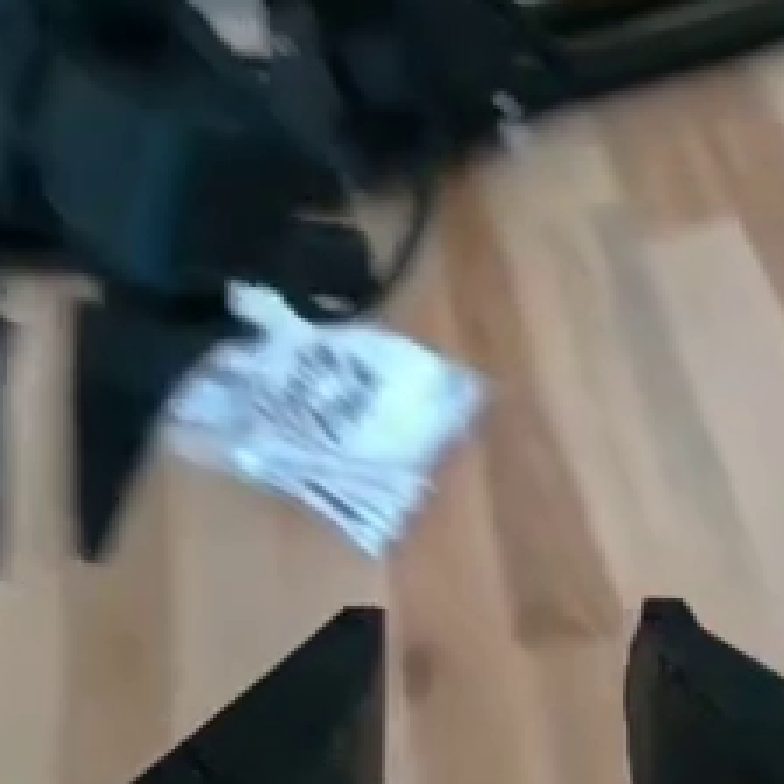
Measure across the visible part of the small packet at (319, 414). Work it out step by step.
True span ≈ 8.1 cm
Edges: (280, 491), (366, 326)
Apparent span = √((366 - 280)² + (491 - 326)²) = 186 px
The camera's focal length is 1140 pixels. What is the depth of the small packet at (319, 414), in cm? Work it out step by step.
Depth = focal length · true span / apparent span = 1140 · 8.1 / 186 = 49.6 cm
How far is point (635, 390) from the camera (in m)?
0.456
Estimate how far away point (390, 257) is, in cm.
53.7
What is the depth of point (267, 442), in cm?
47.7
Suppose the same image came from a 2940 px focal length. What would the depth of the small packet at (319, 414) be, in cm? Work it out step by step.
Depth = focal length · true span / apparent span = 2940 · 8.1 / 186 = 128.0 cm
